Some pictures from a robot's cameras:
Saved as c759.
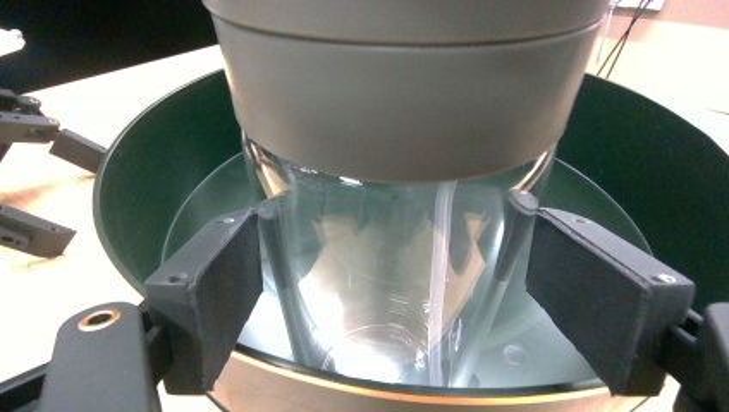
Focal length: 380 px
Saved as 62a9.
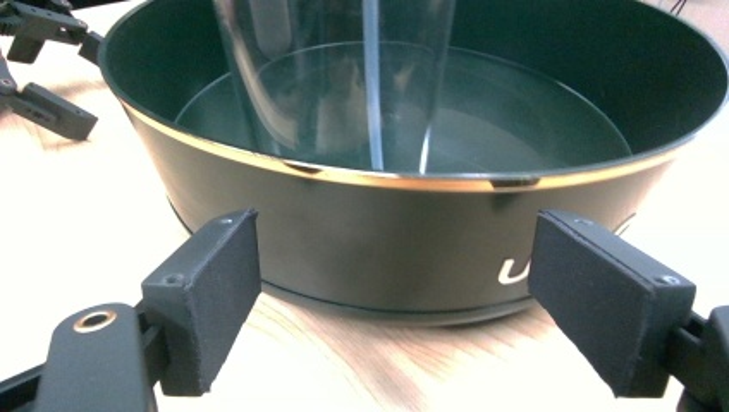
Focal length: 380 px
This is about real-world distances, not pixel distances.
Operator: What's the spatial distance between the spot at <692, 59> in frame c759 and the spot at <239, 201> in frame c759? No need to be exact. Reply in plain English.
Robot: 1613 millimetres or so.
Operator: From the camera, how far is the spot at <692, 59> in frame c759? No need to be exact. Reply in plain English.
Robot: Its depth is about 1239 millimetres.
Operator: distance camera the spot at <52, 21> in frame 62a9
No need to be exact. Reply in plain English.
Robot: Looks like 284 millimetres.
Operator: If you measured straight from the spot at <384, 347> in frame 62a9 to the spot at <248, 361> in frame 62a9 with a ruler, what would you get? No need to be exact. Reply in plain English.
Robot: My estimate is 55 millimetres.
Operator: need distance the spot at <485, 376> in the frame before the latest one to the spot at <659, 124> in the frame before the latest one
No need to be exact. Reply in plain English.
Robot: approx 166 millimetres
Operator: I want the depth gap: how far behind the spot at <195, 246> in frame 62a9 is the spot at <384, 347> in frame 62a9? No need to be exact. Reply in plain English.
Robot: Just about 81 millimetres.
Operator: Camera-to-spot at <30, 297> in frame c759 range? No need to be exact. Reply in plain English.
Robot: Maybe 212 millimetres.
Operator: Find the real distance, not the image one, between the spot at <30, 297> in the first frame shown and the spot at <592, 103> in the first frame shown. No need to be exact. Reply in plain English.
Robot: Around 361 millimetres.
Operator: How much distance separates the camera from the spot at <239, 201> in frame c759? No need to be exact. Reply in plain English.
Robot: It's 250 millimetres away.
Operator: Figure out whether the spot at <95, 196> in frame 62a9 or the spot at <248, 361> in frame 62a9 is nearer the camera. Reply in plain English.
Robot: The spot at <248, 361> in frame 62a9 is in front.
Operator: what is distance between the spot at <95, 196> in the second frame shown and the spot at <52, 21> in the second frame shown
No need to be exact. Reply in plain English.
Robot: Just about 169 millimetres.
